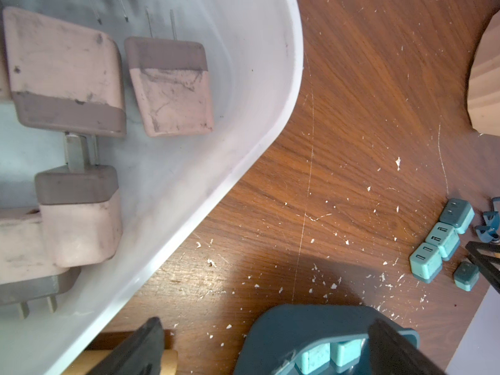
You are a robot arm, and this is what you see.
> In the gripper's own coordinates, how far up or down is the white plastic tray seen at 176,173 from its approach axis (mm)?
34 millimeters up.
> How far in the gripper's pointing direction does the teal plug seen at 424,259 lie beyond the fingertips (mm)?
About 183 millimeters.
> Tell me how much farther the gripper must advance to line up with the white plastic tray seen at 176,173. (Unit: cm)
About 7.9 centimeters.
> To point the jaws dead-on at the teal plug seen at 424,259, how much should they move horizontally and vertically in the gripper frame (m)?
0.246 meters to the right; 0.136 meters down.
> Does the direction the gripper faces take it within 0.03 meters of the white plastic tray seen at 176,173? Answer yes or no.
No.
